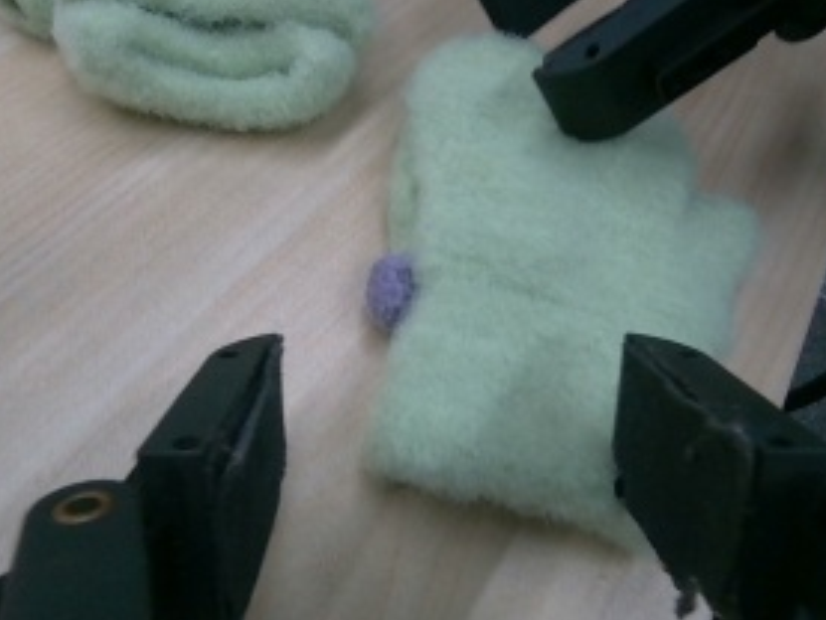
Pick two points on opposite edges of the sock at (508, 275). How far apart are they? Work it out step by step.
Physical span ≈ 7.0 cm
Edge pixels: (389, 243), (729, 335)
Span in pixels = √((729 − 389)² + (335 − 243)²) = 352 px
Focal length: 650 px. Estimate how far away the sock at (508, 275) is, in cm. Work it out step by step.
Depth = focal length × physical span / span in pixels = 650 × 7.0 / 352 = 12.9 cm
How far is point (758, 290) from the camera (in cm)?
16.0
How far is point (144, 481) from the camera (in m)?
0.07
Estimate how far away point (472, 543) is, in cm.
11.5
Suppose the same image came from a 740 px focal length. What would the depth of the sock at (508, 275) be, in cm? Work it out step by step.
Depth = focal length × physical span / span in pixels = 740 × 7.0 / 352 = 14.7 cm
